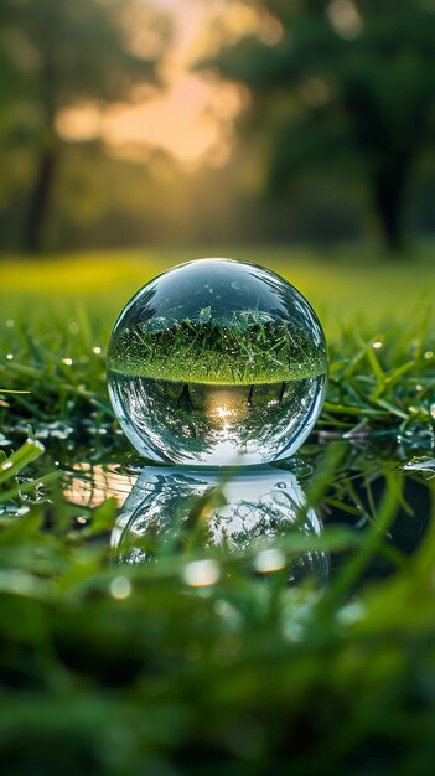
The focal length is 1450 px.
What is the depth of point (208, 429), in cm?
51.8
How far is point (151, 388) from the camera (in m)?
0.525
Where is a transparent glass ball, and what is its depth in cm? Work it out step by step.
Position in the image: (217, 366)
Edge pixels: (108, 373), (326, 356)
Span in pixels = sqrt((326 - 108)**2 + (373 - 356)**2) = 219 px
Physical span ~ 8.0 cm
Distance from the camera = focal length * physical span / span in pixels = 1450 * 8.0 / 219 = 53.0 cm
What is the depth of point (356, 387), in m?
0.606
